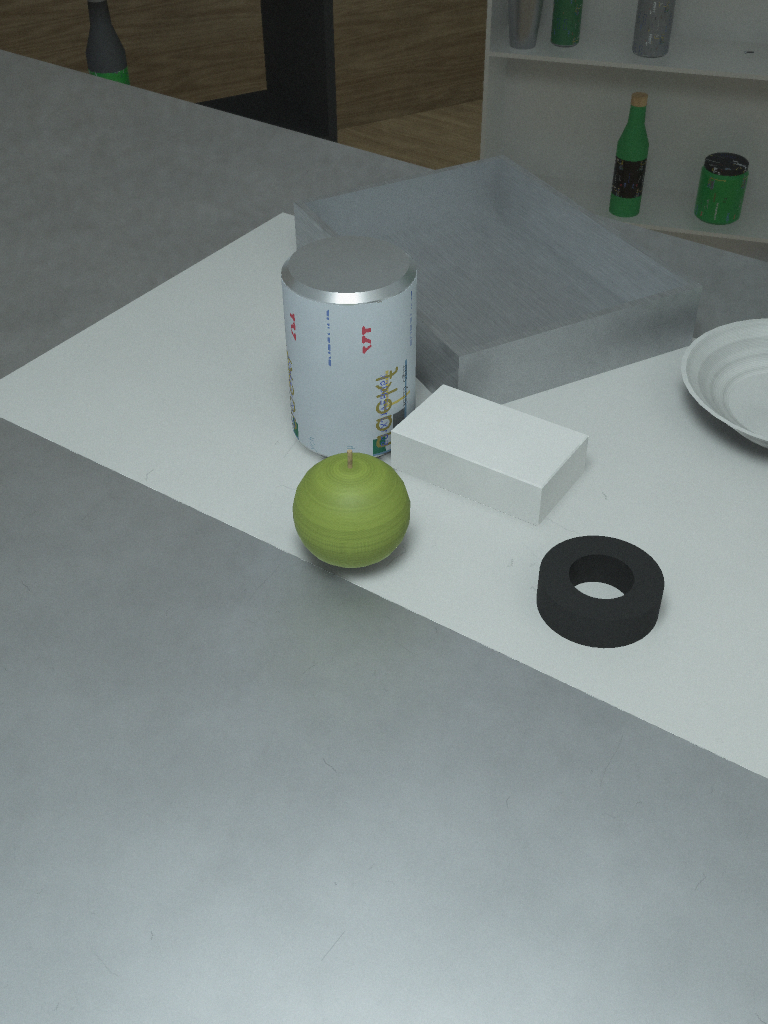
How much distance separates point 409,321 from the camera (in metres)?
0.616

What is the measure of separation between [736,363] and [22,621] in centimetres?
45.8

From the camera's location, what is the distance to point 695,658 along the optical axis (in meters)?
0.537

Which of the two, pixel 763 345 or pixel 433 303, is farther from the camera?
pixel 433 303

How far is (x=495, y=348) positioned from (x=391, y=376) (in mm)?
81

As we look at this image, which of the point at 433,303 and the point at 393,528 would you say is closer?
the point at 393,528

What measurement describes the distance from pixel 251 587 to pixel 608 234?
1.265 ft

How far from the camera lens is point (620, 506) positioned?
62.4 cm

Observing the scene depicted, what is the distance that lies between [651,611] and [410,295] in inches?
8.30

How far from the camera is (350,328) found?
596 millimetres

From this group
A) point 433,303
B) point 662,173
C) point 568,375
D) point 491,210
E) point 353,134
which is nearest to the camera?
point 568,375

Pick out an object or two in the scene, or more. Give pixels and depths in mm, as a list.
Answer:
- box (489, 453): 617 mm

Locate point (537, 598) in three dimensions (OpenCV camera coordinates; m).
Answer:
(0.077, 0.043, 0.563)

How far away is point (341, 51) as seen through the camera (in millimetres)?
3269

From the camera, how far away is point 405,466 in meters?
0.645

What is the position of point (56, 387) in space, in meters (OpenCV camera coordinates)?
(-0.209, -0.079, 0.720)

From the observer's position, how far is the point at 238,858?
1.497 feet

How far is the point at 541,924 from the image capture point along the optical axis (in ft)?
1.420
